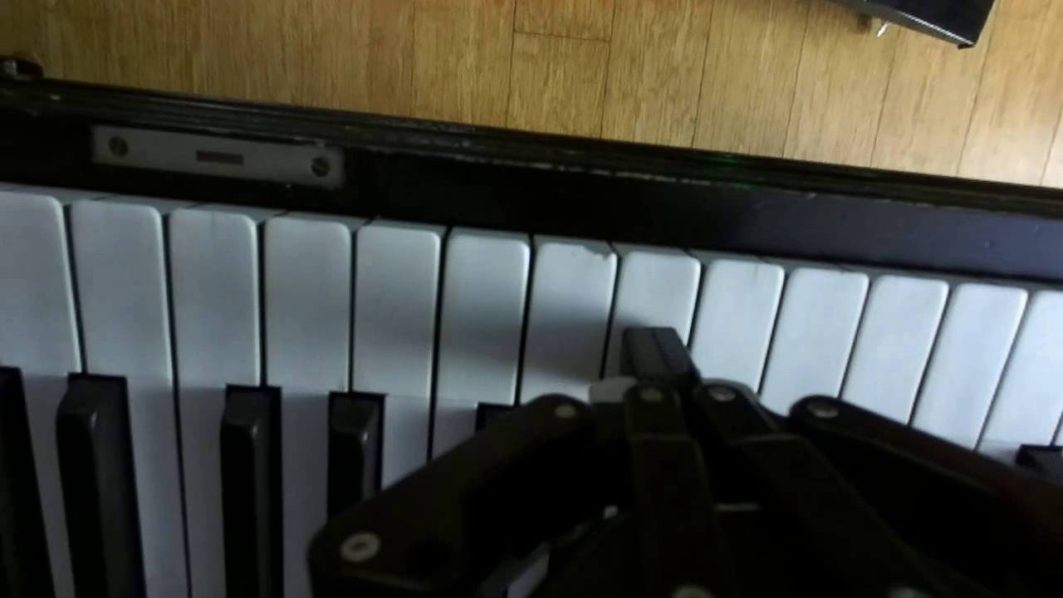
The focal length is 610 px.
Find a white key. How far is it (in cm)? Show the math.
Pixel: (656, 291)
Endpoints: (615, 309), (691, 320)
Size in the image = sqrt((691 - 615)^2 + (320 - 309)^2) = 77 px
Real size: about 2.1 cm
Depth = focal length * real size / size in the image = 610 * 2.1 / 77 = 16.6 cm
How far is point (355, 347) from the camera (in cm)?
16.5
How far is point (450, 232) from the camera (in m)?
0.166
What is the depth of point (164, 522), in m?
0.178
